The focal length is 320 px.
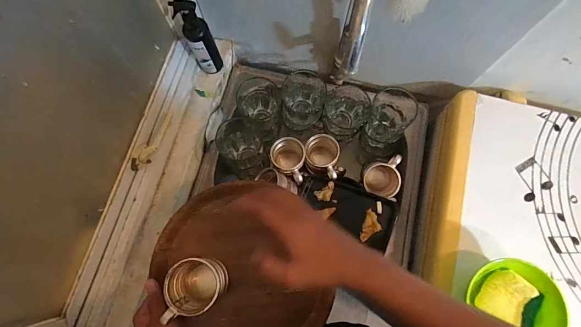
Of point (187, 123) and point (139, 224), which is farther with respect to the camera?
point (187, 123)

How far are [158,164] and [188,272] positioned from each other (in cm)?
24.4

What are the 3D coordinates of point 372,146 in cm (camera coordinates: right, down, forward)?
(19.7, -4.0, 76.1)

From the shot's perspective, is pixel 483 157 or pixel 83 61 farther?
pixel 483 157

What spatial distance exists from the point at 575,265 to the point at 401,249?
0.958 feet

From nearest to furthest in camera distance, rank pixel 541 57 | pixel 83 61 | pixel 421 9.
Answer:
pixel 421 9, pixel 83 61, pixel 541 57

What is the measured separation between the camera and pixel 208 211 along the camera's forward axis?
1.767ft

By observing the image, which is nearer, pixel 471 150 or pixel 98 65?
pixel 98 65

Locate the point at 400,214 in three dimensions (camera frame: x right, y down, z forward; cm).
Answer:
(23.6, 10.9, 68.0)

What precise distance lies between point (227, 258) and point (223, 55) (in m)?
0.46

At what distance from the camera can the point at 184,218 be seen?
53.7cm

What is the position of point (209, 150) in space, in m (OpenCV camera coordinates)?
(-0.184, -0.031, 0.722)

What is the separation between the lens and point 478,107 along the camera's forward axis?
0.65 m

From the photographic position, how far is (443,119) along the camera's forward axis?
2.329ft

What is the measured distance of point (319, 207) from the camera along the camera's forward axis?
0.70m

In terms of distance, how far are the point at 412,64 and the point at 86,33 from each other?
604 mm

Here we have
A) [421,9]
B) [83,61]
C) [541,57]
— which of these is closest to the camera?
[421,9]

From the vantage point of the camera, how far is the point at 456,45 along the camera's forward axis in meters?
0.61

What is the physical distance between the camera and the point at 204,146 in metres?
0.72

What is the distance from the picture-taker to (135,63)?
1.870 ft

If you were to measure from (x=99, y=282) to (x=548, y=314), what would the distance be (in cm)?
75.1

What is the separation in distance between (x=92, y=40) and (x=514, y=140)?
0.78 metres

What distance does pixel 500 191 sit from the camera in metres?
0.62
